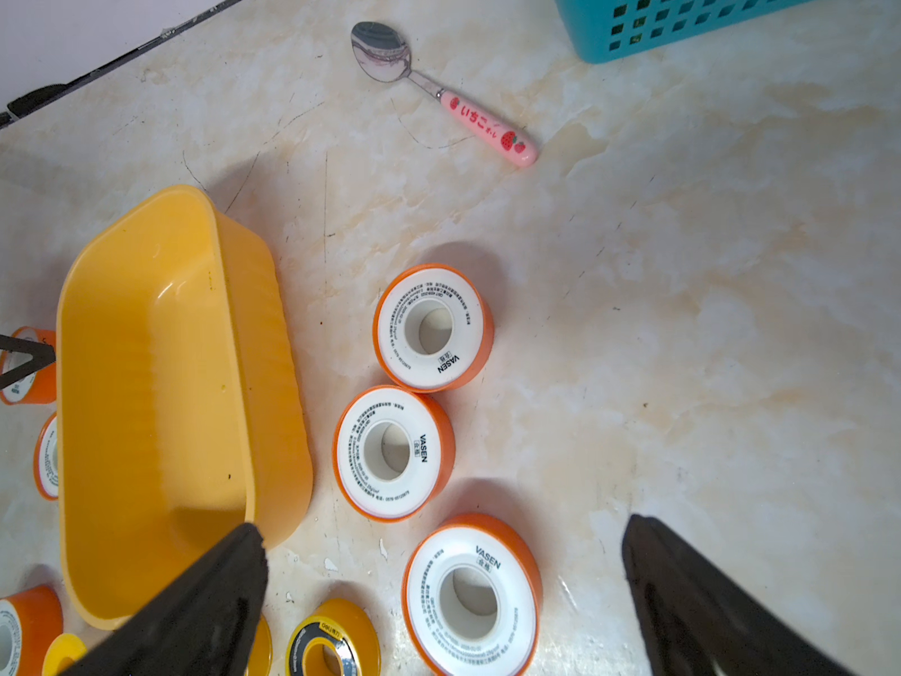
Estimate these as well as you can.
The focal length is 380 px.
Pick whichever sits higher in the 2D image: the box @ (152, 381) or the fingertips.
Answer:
the box @ (152, 381)
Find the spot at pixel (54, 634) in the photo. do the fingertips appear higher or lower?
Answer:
higher
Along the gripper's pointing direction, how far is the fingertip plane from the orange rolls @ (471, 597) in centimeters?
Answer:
6.3
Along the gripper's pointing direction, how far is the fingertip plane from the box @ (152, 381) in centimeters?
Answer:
20.8
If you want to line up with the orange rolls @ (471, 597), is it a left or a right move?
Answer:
right
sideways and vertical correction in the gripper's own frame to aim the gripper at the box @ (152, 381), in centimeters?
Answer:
left by 25.6, down by 9.8
